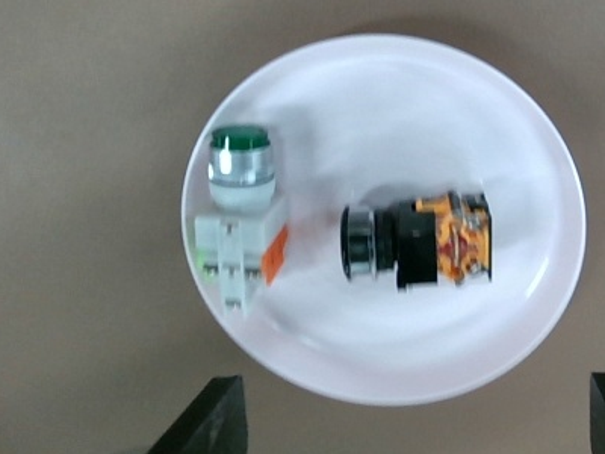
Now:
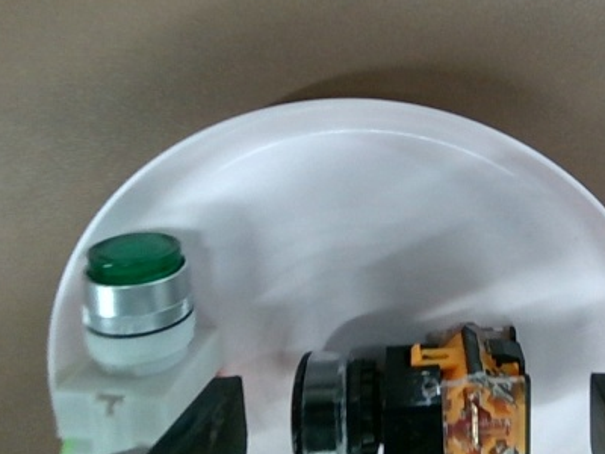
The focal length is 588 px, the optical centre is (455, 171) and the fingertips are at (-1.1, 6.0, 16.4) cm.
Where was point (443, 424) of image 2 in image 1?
[436, 246]
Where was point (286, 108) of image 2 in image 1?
[338, 41]
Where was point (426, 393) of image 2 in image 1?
[425, 227]
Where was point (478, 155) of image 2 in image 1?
[463, 76]
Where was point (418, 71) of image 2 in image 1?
[423, 19]
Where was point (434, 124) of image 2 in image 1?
[434, 54]
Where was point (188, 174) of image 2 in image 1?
[271, 86]
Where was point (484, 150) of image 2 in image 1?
[467, 73]
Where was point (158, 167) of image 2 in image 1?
[254, 80]
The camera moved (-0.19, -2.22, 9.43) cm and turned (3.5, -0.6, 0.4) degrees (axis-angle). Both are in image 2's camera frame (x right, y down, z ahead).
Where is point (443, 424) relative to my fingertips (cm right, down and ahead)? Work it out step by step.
In image 1: (436, 246)
Lens distortion: small
With the camera's turn undone = (436, 246) rotated by (-3.5, 0.6, -0.4) degrees = (443, 283)
Shift in y = 283 - 424 = -141 px
Pixels from centre = 283 - 171 = 112 px
Depth = (focal length * move down - pixels from centre * move ahead) / shift = (588 * (-2.22) - 112 * 9.43) / (-141) = (-1305.36 - 1056.16) / (-141) = -2361.52 / (-141) = 16.7 cm
Right of the camera = (x - centre x) * depth / focal length = (443 - 455) * 16.7 / 588 = -0.3 cm
Down from the camera = (y - centre y) * depth / focal length = (424 - 171) * 16.7 / 588 = 7.2 cm
From the fingertips = (right, down, depth) - fingertips = (-0.3, 7.2, 16.7) - (-1.1, 6.0, 16.4) = (0.8, 1.2, 0.3) cm
Would closing now pinch that exact spot? maybe
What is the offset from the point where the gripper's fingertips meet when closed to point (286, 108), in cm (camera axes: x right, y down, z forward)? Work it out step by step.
In image 1: (338, 41)
Lens distortion: small
With the camera's turn undone = (338, 41) rotated by (-3.5, 0.6, -0.4) degrees = (345, 79)
Shift in x = 345 - 286 = 59 px
Pixels from centre = 345 - 455 = -110 px
Depth = (focal length * move right - pixels from centre * move ahead) / shift = (588 * (-0.19) - (-110) * 9.43) / 59 = (-111.72 - (-1037.3)) / 59 = 925.58 / 59 = 15.7 cm
Right of the camera = (x - centre x) * depth / focal length = (286 - 455) * 15.7 / 588 = -4.5 cm
Down from the camera = (y - centre y) * depth / focal length = (108 - 171) * 15.7 / 588 = -1.7 cm
From the fingertips = (right, down, depth) - fingertips = (-4.5, -1.7, 15.7) - (-1.1, 6.0, 16.4) = (-3.4, -7.7, -0.7) cm
Would closing now pinch that exact spot? no
